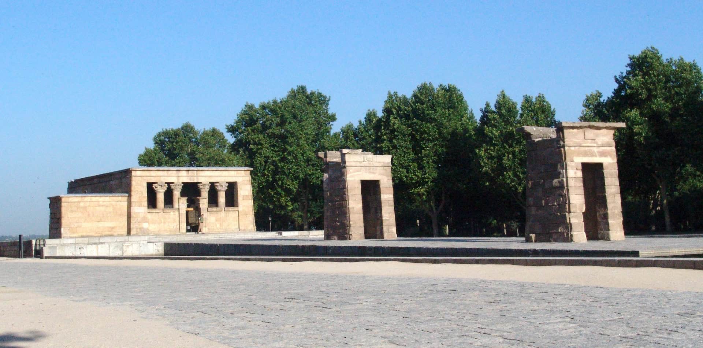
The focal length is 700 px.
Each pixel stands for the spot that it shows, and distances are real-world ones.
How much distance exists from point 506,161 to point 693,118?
1058 cm

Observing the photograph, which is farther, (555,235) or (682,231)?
(682,231)

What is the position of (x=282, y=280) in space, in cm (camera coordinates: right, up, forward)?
(-121, -188, 1238)

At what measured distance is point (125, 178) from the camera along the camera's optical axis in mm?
45656

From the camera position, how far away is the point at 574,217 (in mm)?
19344

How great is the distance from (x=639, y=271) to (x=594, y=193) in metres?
10.1

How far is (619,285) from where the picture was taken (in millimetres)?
9750

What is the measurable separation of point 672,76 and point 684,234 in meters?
13.7

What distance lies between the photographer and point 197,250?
2770cm

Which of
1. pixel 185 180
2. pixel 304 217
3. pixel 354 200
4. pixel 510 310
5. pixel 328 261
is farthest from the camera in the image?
pixel 304 217

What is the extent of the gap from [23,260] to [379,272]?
18.9 m

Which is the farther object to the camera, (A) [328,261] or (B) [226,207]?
(B) [226,207]

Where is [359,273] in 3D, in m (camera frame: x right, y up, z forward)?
(0.16, -1.90, 13.39)

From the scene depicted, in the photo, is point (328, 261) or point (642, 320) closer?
point (642, 320)

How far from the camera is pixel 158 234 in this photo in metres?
43.9

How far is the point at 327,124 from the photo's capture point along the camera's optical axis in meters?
73.8

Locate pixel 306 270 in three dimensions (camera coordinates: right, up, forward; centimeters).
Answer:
(-96, -203, 1489)

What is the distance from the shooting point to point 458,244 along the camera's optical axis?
19766 millimetres

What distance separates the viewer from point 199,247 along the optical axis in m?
27.5

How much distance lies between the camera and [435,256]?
17547 mm

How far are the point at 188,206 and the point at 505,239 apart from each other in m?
32.6

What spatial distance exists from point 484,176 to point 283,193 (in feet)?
62.2

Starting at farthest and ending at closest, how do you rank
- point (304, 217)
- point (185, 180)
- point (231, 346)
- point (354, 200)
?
point (304, 217) → point (185, 180) → point (354, 200) → point (231, 346)
